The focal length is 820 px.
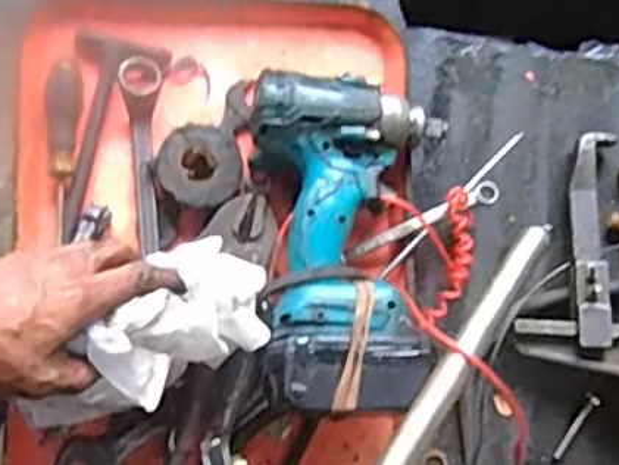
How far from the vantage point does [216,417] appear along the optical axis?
59.3 cm

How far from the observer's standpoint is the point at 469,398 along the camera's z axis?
2.086ft

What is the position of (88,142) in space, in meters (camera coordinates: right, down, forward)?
(-0.165, -0.068, 0.621)

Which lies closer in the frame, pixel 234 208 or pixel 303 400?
pixel 303 400

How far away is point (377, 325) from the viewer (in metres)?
0.553

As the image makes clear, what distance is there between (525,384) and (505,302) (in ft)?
0.446

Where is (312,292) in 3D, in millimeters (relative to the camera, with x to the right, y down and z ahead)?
(2, 41, 558)

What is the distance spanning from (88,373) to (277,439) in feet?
0.563

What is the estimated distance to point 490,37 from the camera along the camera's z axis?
0.686 m

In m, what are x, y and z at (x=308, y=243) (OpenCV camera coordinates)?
(-0.001, 0.008, 0.586)

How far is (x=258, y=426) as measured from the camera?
620mm

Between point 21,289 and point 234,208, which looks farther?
point 234,208

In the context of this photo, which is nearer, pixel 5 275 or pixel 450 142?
pixel 5 275

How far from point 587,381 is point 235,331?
0.297 metres

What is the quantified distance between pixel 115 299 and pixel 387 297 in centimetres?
18.1

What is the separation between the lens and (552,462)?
651 mm

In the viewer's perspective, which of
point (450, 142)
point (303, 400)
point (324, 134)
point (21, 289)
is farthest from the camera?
point (450, 142)

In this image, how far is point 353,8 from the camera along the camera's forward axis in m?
0.657

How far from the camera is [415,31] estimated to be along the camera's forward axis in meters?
0.683

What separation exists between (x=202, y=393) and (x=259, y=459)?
0.227ft

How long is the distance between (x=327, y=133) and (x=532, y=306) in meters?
0.223

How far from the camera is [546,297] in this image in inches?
26.08

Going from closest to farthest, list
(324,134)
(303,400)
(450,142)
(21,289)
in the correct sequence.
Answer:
1. (21,289)
2. (303,400)
3. (324,134)
4. (450,142)
